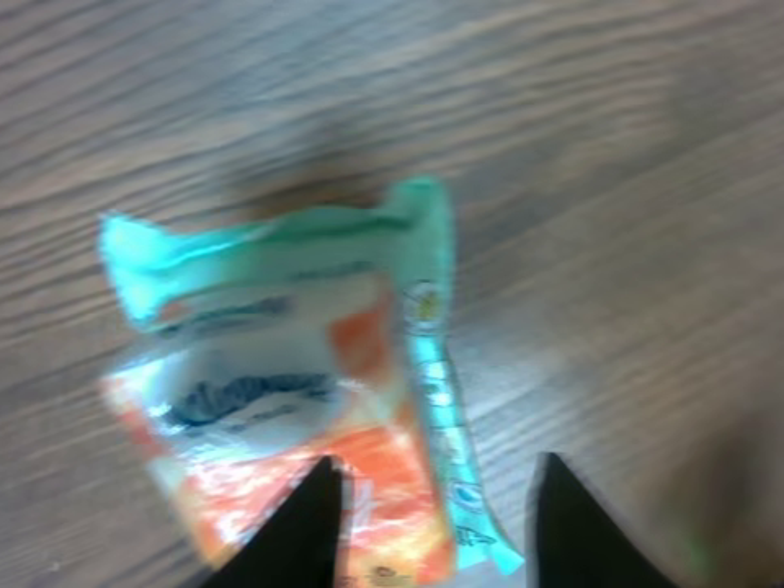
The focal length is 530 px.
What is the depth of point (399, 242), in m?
0.118
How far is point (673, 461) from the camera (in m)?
0.292
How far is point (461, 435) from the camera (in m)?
0.135
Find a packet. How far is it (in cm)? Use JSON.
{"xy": [283, 369], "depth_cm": 9.7}
